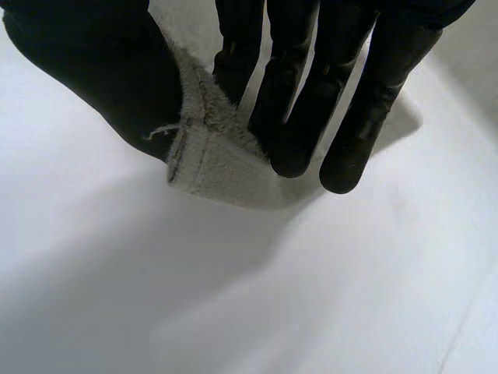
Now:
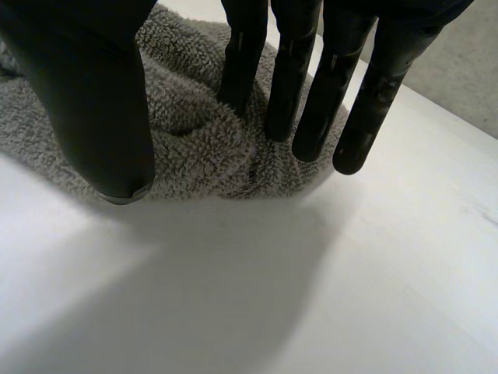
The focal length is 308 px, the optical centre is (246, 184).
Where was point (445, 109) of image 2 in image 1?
[458, 84]
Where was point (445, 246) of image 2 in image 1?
[324, 206]
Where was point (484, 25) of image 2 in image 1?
out of view
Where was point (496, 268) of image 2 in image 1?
[363, 235]
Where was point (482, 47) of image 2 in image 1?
out of view
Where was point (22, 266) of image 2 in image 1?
out of view
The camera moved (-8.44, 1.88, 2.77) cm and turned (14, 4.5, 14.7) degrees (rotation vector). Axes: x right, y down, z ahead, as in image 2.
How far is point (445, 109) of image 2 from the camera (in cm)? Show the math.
Match in image 1: (458, 84)
Lens distortion: small
Corrected for the turn = (458, 84) rotated by (-14, -4.5, -14.7) degrees = (393, 123)
Parallax in x = 393 - 445 = -52 px
Pixels from centre = 393 - 246 = 147 px
Depth = (focal length * move right - pixels from centre * move ahead) / parallax = (308 * (-8.44) - 147 * 2.77) / (-52) = (-2599.52 - 407.19) / (-52) = -3006.71 / (-52) = 57.8 cm
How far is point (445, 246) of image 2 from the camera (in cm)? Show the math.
Match in image 1: (324, 206)
Lens distortion: small
Corrected for the turn = (324, 206) rotated by (-14, -4.5, -14.7) degrees = (314, 264)
Parallax in x = 314 - 445 = -131 px
Pixels from centre = 314 - 246 = 68 px
Depth = (focal length * move right - pixels from centre * move ahead) / parallax = (308 * (-8.44) - 68 * 2.77) / (-131) = (-2599.52 - 188.36) / (-131) = -2787.88 / (-131) = 21.3 cm
